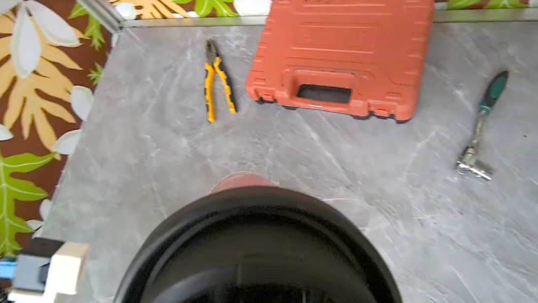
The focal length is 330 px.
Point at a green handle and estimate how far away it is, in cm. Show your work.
Location: (497, 83)
Opposite edges: (481, 111), (506, 70)
Apparent span = sqrt((506 - 481)^2 + (111 - 70)^2) = 48 px
Real span ≈ 6.5 cm
Distance from the camera = focal length * real span / apparent span = 330 * 6.5 / 48 = 44.7 cm
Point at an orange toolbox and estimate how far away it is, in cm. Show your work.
Location: (342, 48)
Opposite edges: (262, 38), (424, 59)
Apparent span = sqrt((424 - 262)^2 + (59 - 38)^2) = 163 px
Real span ≈ 25.9 cm
Distance from the camera = focal length * real span / apparent span = 330 * 25.9 / 163 = 52.4 cm
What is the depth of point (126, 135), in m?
0.716
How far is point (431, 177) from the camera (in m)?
0.473
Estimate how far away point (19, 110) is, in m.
0.703
